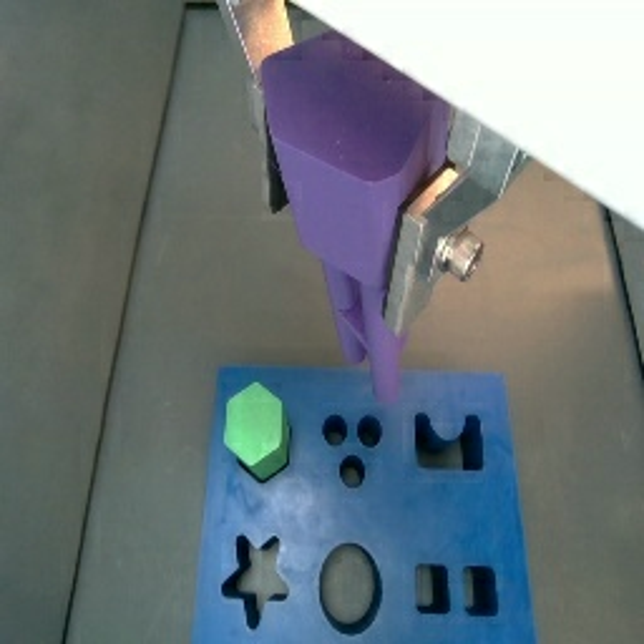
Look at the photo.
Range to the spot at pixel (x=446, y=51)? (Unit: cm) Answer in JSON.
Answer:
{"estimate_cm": 7.3}
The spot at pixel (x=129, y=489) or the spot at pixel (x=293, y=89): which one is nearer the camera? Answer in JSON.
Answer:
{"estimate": "spot at pixel (x=293, y=89)"}
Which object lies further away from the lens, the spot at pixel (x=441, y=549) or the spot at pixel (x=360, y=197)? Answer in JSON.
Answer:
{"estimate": "spot at pixel (x=441, y=549)"}
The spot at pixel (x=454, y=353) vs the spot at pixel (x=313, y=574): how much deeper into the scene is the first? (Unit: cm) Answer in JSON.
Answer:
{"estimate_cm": 9.9}
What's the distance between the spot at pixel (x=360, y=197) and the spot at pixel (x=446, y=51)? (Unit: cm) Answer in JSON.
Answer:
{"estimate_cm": 4.6}
